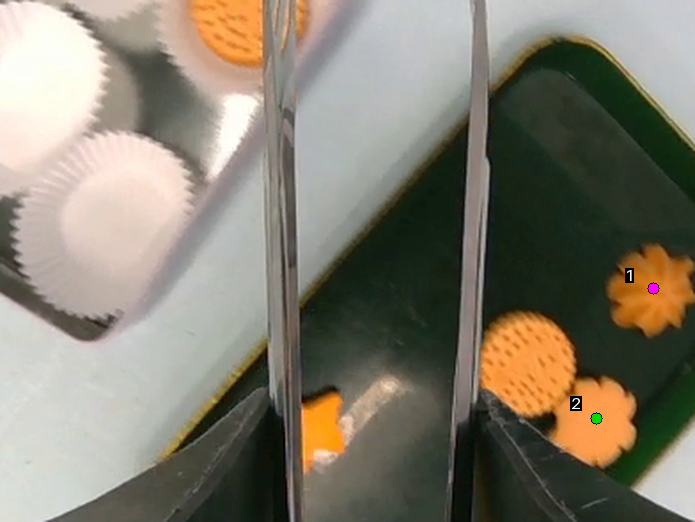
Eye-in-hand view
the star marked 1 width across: 0.042 meters
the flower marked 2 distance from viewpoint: 0.332 meters
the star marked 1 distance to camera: 0.330 meters
